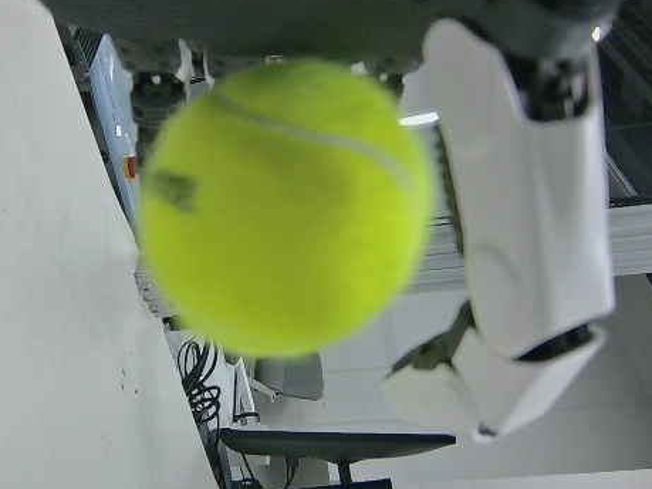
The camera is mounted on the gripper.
Check whether the ball located at (286, 198) measures more than 2.5 cm from side to side. (yes/no)
Answer: yes
What distance is the ball located at (286, 198) from the camera at? Tell me briefly.
Answer: The ball located at (286, 198) sits 9.2 cm from the camera.
